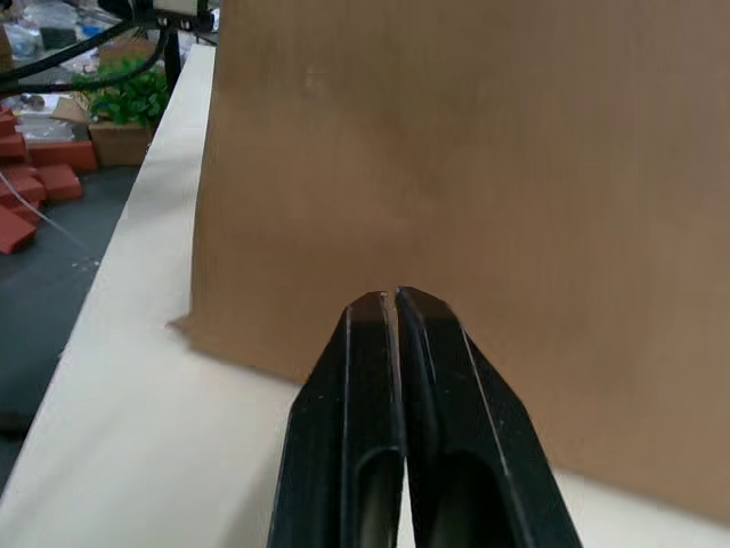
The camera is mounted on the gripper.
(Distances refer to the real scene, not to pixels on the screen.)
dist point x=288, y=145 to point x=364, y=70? around 28 millimeters
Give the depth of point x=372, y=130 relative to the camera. around 119 millimeters
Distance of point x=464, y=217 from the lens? around 117 millimeters
